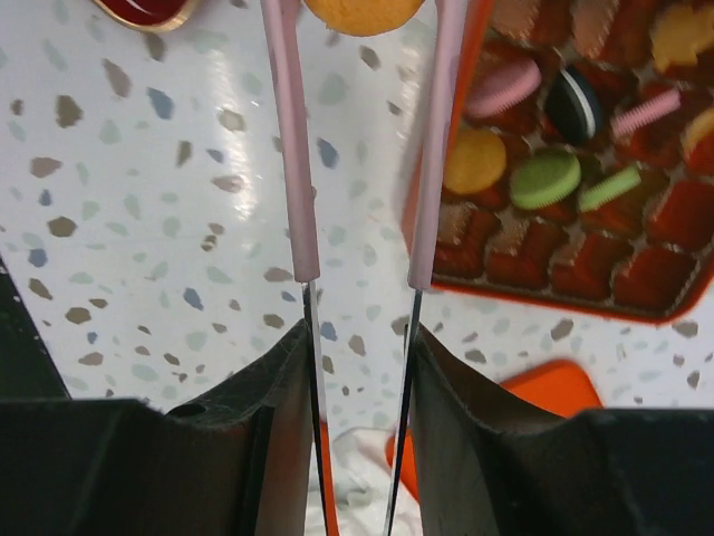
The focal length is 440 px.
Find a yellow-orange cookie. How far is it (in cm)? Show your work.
Pixel: (476, 159)
Opposite edges: (466, 194), (487, 131)
Size in pixels = √((487 - 466)² + (194 - 131)²) = 66 px
True size ≈ 3.7 cm
Distance = focal length × true size / size in pixels = 440 × 3.7 / 66 = 24.7 cm
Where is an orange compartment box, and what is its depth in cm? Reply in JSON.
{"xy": [630, 257], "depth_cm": 26.9}
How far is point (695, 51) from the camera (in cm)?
22.2
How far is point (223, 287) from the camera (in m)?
0.32
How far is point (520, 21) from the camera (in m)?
0.22
